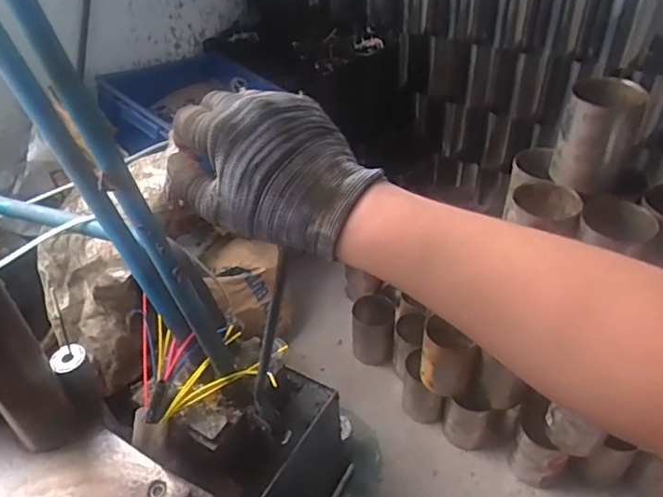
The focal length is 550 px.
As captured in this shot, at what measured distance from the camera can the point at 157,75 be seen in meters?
1.188

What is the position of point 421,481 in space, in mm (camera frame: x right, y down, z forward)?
(164, 428, 1011)

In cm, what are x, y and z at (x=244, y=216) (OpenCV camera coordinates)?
(-5.5, -2.0, 34.5)

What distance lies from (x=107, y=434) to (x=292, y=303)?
665mm

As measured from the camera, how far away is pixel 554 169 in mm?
804

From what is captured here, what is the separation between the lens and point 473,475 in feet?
3.337

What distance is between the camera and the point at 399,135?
1597 mm

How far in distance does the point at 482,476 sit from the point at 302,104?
87.8 centimetres

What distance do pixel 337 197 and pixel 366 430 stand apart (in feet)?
2.735

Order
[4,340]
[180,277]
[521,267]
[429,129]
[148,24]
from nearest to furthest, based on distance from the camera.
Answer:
1. [521,267]
2. [4,340]
3. [180,277]
4. [148,24]
5. [429,129]

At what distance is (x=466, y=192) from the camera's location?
1.588 m

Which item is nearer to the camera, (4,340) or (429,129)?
(4,340)

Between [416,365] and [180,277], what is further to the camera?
[416,365]

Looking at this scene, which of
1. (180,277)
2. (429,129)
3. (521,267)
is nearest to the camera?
(521,267)

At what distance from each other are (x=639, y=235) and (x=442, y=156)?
0.865 meters

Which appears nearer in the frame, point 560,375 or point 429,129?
point 560,375

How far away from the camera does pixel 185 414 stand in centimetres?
71.8

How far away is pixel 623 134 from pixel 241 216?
0.614m

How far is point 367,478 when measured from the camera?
1.010 m

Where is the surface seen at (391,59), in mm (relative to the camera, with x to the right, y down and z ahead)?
(161, -513, 1493)

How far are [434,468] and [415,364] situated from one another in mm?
202

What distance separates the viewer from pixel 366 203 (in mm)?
343

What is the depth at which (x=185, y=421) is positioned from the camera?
709mm
